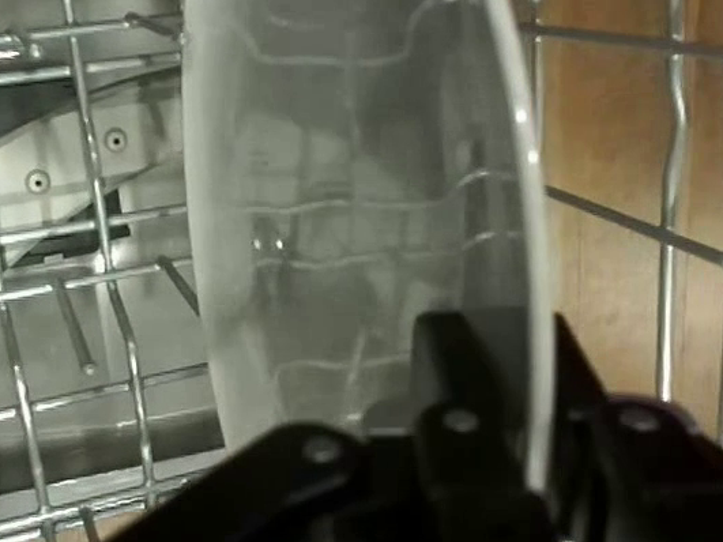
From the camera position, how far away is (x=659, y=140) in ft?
3.75

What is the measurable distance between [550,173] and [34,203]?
80.0 cm

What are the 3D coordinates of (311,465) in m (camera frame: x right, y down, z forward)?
(-0.006, 0.023, 0.117)

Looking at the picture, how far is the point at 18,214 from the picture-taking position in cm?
38.1

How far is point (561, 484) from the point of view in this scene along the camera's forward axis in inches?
5.59

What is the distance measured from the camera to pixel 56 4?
70.9 cm

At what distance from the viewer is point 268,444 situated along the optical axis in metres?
0.12

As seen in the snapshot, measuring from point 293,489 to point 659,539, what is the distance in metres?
0.04

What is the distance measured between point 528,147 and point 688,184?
3.590 feet

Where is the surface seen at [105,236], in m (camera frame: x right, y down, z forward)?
(-0.098, -0.013, 0.378)

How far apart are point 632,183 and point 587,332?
0.18 metres

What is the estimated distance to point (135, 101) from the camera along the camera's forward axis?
387 mm

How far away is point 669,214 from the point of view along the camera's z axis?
1.054 ft

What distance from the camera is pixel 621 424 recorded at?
130 millimetres

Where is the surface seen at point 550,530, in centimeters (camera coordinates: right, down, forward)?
(1.9, 2.6, 9.9)

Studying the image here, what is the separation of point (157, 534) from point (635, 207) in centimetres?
110.9

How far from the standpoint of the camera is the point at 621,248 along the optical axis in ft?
3.83
